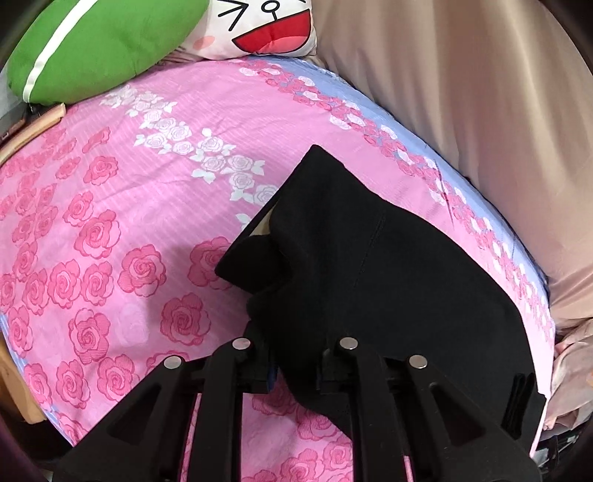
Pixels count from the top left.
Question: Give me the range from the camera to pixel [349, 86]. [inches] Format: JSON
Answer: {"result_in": 16}

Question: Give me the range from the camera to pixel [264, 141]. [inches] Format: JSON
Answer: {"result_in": 9}

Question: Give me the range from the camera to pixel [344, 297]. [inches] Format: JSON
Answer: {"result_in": 5}

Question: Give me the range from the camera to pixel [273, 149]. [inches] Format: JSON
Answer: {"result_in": 9}

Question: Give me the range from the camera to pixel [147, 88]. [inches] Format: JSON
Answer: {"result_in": 8}

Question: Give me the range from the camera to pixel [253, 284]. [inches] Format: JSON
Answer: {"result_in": 5}

